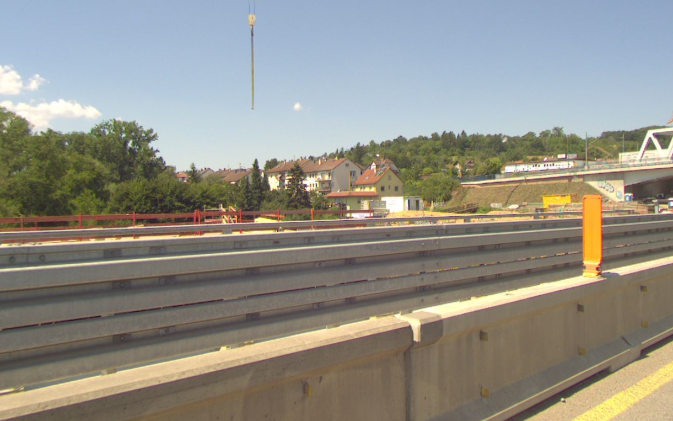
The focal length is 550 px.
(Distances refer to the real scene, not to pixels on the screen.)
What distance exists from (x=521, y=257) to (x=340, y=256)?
9.16 ft

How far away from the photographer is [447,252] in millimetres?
5600

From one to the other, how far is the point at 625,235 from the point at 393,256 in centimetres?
514

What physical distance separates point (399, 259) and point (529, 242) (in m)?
2.37

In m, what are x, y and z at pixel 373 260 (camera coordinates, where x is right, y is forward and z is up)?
(0.33, 4.87, -0.42)

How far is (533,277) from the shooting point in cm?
662

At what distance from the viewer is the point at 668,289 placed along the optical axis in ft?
20.4

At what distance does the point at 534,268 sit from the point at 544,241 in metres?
0.38

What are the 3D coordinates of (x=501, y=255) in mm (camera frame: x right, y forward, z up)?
(1803, 6161, -465)

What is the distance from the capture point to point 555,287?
338 inches

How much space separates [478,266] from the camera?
586cm

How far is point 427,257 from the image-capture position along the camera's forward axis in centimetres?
532

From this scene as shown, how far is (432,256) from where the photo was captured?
17.7ft

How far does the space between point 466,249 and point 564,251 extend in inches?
79.5

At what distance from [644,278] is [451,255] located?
1917mm

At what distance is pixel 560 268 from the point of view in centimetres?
711

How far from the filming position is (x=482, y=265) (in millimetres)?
5903

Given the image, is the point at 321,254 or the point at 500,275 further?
the point at 500,275

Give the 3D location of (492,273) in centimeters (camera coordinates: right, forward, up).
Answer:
(169, 611, -66)
